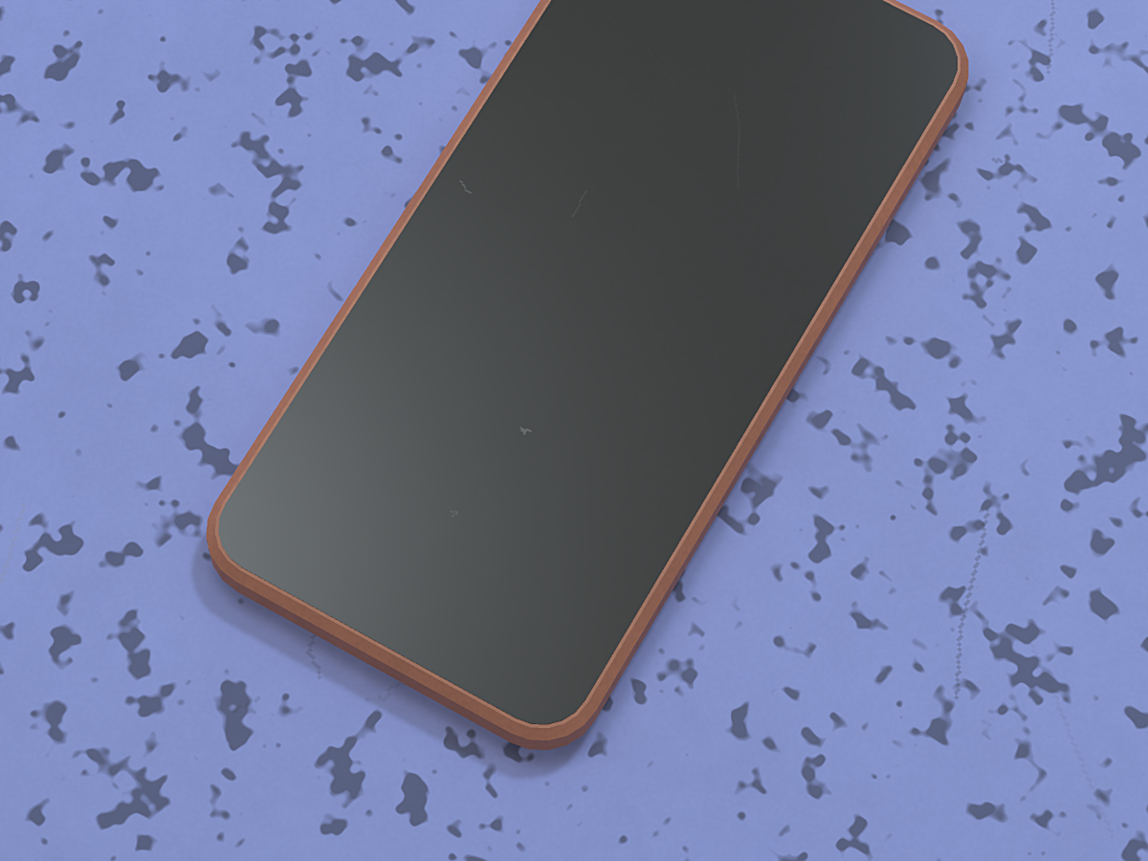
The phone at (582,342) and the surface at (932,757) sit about 8.6 cm from each other.
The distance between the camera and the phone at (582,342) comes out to 59.8 cm.
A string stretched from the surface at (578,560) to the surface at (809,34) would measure 10.0 cm.
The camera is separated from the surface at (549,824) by 57.7 cm.
